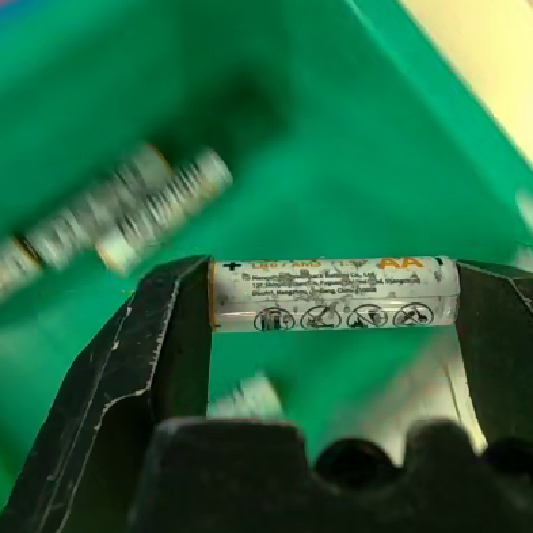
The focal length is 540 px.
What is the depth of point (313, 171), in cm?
18.7
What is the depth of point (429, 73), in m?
0.113
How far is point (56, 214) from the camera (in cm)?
16.9
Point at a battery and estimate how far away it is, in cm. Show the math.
Pixel: (334, 296)
Edges: (211, 298), (459, 291)
Size in pixels = √((459 - 211)² + (298 - 291)²) = 248 px
Real size ≈ 4.9 cm
Depth = focal length · real size / size in pixels = 540 · 4.9 / 248 = 10.7 cm
